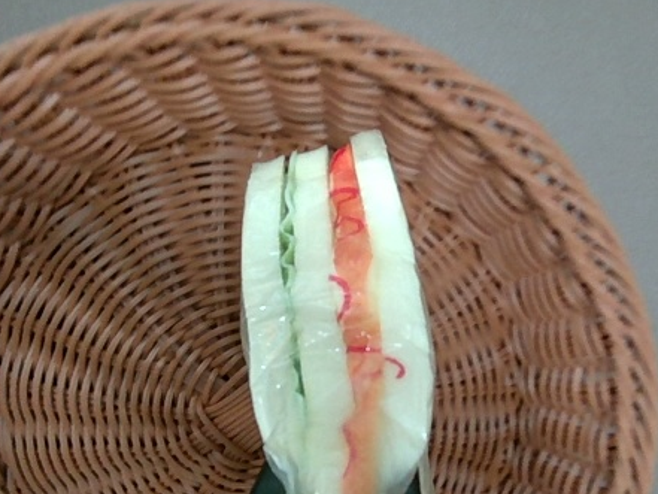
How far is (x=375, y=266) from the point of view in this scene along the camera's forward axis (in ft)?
0.495

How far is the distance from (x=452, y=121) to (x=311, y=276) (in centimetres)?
7.4

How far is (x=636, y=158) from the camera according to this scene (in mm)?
239

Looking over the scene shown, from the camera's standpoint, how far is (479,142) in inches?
7.34

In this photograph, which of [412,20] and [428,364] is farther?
[412,20]

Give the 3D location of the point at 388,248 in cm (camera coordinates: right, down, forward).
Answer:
(1.6, 0.1, 15.3)

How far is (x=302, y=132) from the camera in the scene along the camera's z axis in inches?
8.88

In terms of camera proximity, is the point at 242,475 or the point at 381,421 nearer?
the point at 381,421

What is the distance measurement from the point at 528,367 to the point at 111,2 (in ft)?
0.724

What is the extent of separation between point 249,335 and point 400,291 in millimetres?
40

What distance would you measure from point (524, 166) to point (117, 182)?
153mm

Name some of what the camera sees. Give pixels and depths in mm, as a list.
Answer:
- sandwich (340,372): 140 mm
- basket (72,299): 239 mm

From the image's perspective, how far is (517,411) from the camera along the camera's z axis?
0.781ft

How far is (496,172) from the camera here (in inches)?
7.57

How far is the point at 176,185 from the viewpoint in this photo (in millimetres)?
234

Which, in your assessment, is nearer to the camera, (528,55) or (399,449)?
(399,449)

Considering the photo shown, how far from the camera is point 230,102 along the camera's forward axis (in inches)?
8.49

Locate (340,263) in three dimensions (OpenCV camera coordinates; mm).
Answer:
(3, 4, 152)
